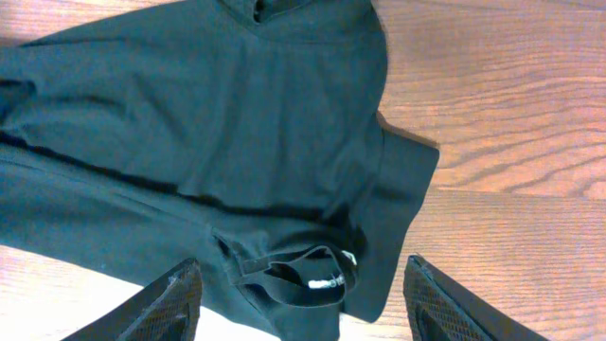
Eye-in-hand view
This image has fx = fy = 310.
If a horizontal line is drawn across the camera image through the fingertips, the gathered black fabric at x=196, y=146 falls above it.
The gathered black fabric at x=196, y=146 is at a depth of 14 inches.
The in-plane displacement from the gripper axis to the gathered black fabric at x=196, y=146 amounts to 5 inches to the left and 2 inches down.
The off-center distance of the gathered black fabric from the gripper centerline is 5 inches to the left.
